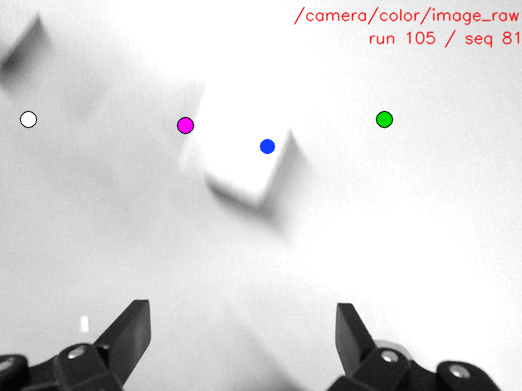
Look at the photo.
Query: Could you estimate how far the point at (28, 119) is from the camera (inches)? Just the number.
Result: 11.1
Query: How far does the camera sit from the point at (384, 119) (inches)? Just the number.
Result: 10.3
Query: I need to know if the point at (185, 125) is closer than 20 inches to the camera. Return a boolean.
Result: True
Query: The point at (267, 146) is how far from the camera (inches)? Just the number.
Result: 8.2
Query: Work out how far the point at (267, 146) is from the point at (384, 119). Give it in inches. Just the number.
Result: 4.6
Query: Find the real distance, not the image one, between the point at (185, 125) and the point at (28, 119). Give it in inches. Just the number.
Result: 5.7
